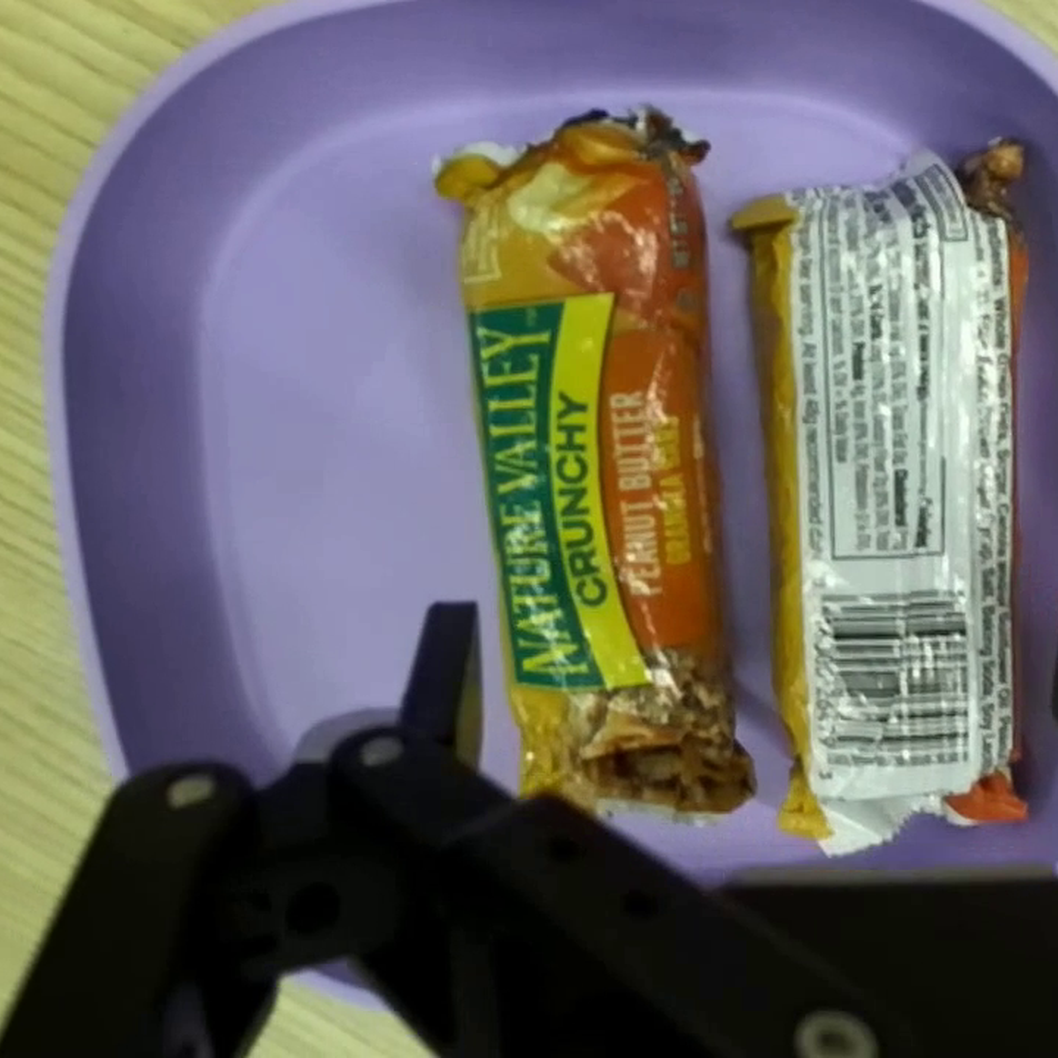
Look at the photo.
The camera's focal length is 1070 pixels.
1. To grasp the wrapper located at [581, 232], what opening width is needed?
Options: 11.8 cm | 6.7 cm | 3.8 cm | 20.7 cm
3.8 cm
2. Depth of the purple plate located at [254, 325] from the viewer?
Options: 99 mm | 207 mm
207 mm
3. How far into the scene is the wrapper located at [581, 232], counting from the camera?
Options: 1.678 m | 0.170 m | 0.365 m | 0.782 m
0.170 m
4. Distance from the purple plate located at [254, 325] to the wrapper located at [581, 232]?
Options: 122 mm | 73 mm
73 mm
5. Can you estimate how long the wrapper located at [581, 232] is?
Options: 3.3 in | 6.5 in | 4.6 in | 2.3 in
4.6 in
